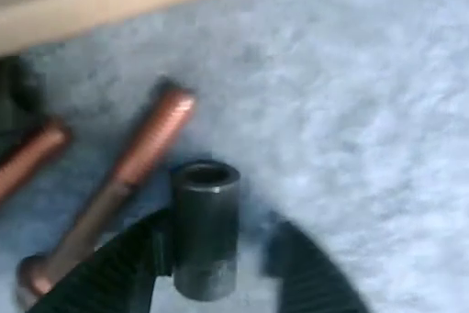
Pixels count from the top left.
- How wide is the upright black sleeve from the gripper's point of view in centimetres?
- 1.7cm, roughly.
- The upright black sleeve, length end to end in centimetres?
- close to 3.7cm
